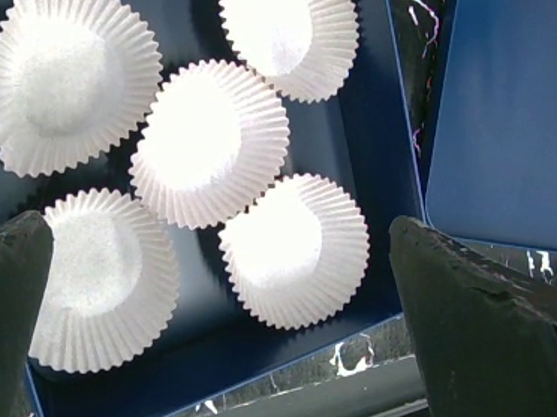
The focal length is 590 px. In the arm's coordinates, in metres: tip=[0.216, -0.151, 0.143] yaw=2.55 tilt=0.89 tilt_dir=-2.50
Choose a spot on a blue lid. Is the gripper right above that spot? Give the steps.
Blue lid: pixel (553, 39)
Going straight down, the gripper lands at: (131, 184)
Offset right in the picture ≈ 0.279 m
Offset up in the picture ≈ 0.084 m
Picture right, in the arm's axes = (cos(yaw), sin(yaw)) = (cos(2.55), sin(2.55)) = (-0.830, 0.558)
Picture up, in the arm's axes = (-sin(yaw), cos(yaw)) = (-0.558, -0.830)
Move = offset right * picture right + offset up * picture up = 0.279 * (-0.830, 0.558) + 0.084 * (-0.558, -0.830) = (-0.278, 0.086) m
New position = tip + move = (0.216, -0.151) + (-0.278, 0.086) = (-0.062, -0.065) m
Distance to move = sqrt((-0.278)^2 + 0.086^2) = 0.291 m
Lined up (within 0.02 m)? 0.291 >= 0.02, so no
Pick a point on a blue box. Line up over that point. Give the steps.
Blue box: pixel (354, 139)
Going straight down, the gripper lands at: (131, 184)
Offset right in the picture ≈ 0.122 m
Offset up in the picture ≈ 0.019 m
Picture right, in the arm's axes = (cos(yaw), sin(yaw)) = (cos(2.55), sin(2.55)) = (-0.830, 0.558)
Picture up, in the arm's axes = (-sin(yaw), cos(yaw)) = (-0.558, -0.830)
Move = offset right * picture right + offset up * picture up = 0.122 * (-0.830, 0.558) + 0.019 * (-0.558, -0.830) = (-0.112, 0.052) m
New position = tip + move = (0.216, -0.151) + (-0.112, 0.052) = (0.104, -0.099) m
Distance to move = sqrt((-0.112)^2 + 0.052^2) = 0.123 m
Lined up to begin with (within 0.02 m)? 0.123 >= 0.02, so no
